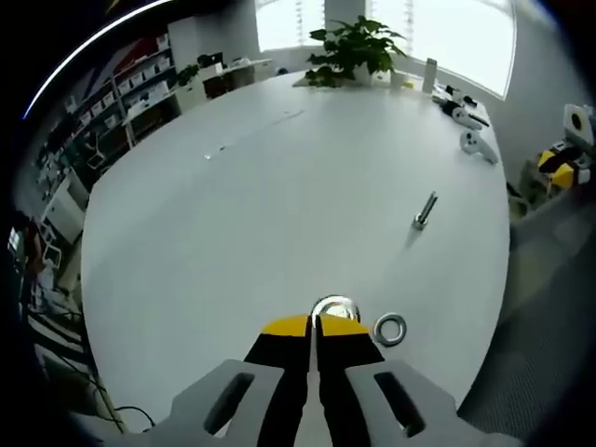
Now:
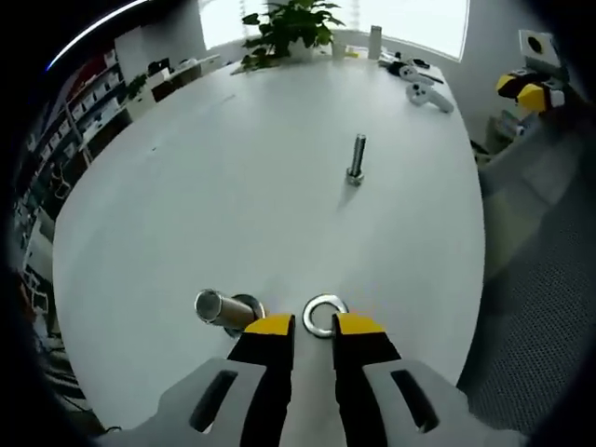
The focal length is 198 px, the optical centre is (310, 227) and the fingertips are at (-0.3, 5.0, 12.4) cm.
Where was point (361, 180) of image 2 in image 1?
[424, 226]
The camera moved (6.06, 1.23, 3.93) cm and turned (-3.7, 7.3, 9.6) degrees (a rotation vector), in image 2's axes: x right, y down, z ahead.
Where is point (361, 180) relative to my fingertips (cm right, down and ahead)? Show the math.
Match in image 1: (424, 226)
Lens distortion: too large to triangulate
Depth: about 20.9 cm
Right of the camera: about 5.7 cm
Down from the camera: about -5.2 cm
Offset = (right, down, depth) - fingertips = (5.7, -5.2, 20.9) - (-0.3, 5.0, 12.4) = (6.0, -10.2, 8.5) cm
If I closed now, would that point be between the fingertips? no
